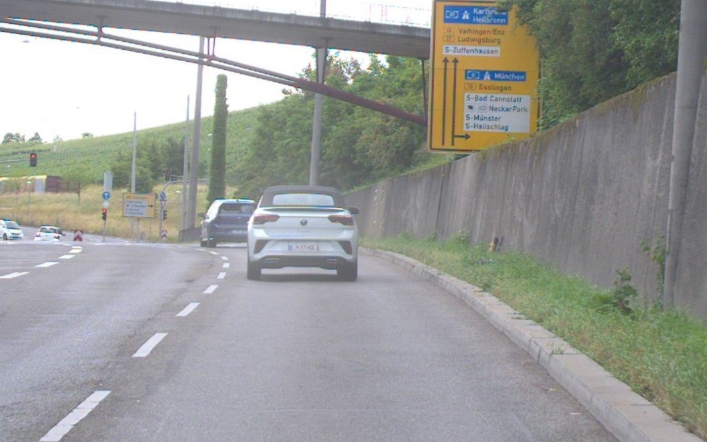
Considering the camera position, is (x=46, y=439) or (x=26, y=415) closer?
(x=46, y=439)

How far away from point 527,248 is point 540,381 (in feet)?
64.7

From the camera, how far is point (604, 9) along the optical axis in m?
37.7

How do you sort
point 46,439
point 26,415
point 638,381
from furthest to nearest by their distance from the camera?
point 638,381 > point 26,415 > point 46,439

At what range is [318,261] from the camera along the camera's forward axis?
3551cm

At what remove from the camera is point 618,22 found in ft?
121

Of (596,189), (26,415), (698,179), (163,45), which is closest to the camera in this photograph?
(26,415)

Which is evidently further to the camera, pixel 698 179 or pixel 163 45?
pixel 163 45

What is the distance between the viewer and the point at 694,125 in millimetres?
22728

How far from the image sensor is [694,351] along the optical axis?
16264 millimetres

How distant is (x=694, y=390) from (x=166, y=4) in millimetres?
56379

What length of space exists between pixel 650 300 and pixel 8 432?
10.6 m

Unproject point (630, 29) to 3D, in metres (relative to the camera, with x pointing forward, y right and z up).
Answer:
(37.20, 4.54, 3.11)

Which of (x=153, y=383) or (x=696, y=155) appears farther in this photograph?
(x=696, y=155)

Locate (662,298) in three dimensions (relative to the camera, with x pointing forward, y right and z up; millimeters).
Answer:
(23208, 3151, -789)

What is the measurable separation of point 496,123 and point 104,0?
60.2 feet

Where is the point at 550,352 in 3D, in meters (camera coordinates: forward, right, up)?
(19.72, 1.71, -1.13)

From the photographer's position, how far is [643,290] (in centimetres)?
2168

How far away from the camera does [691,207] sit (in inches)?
852

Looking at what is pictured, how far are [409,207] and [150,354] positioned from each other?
48850 mm

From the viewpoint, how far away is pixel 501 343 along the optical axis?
2105 cm

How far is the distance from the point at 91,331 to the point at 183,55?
49.9 metres

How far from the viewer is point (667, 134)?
971 inches
